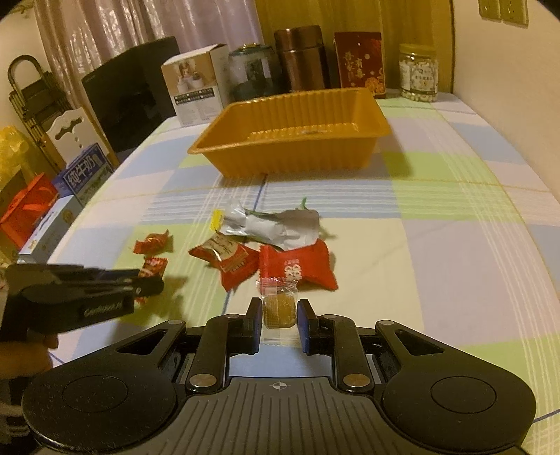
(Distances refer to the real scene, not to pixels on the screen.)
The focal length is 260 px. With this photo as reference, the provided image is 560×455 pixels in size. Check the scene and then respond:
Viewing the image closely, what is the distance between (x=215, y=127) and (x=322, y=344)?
0.39m

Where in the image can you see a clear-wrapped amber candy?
[278,308]

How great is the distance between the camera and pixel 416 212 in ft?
0.85

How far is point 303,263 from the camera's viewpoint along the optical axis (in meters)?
0.22

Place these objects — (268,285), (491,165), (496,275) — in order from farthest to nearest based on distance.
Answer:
(491,165), (496,275), (268,285)

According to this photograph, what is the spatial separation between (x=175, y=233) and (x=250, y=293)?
143mm

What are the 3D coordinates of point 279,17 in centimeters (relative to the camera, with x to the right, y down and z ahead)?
(-0.4, -54.4, 46.0)

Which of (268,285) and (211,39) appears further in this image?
(211,39)

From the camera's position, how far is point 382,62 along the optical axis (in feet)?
1.47

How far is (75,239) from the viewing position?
0.36 metres

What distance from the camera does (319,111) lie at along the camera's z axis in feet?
1.42

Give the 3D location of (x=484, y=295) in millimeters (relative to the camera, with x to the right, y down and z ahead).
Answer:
(182, 48, 178)

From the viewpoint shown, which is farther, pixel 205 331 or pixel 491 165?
pixel 491 165

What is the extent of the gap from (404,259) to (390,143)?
23.4 centimetres

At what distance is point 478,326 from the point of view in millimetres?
162

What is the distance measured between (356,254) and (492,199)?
0.693 feet

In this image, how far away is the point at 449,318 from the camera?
0.17 metres

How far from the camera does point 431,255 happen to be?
0.724 ft
